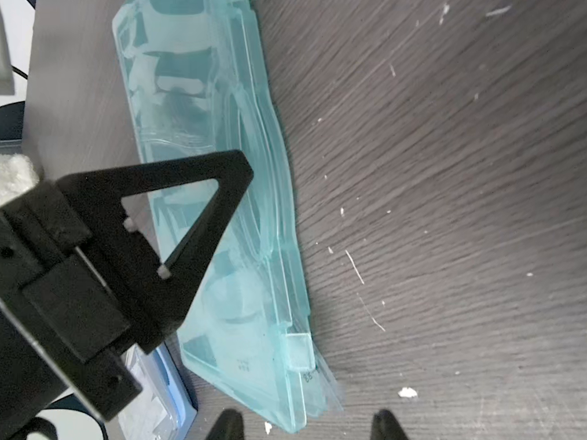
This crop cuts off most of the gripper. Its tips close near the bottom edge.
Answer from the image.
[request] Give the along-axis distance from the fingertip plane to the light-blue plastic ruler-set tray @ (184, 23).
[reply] About 18.5 centimetres.
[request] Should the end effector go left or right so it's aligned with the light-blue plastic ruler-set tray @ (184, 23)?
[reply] Left.
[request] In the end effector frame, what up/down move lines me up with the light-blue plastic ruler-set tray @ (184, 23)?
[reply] Up by 7.5 centimetres.
